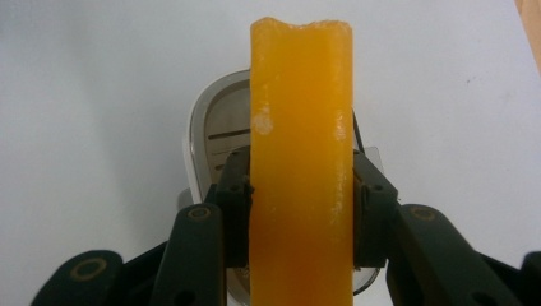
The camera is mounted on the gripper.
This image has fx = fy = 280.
1. Find the depth of point (472, 13).
The camera is 19.7 cm from point (472, 13).
2. Roughly how far is point (24, 94) from point (23, 149) in the actual scene?
Just about 3.6 cm.
3. Find out if point (23, 149) is farther than 10 cm from the camera
True or false?
True
4. Estimate the camera's range to point (24, 94).
It's roughly 18.1 cm from the lens.
5. is point (26, 23) closer than 10 cm to the camera
True or false?
False
6. Tell me the distance between the camera and point (152, 123).
Point (152, 123) sits about 18.4 cm away.
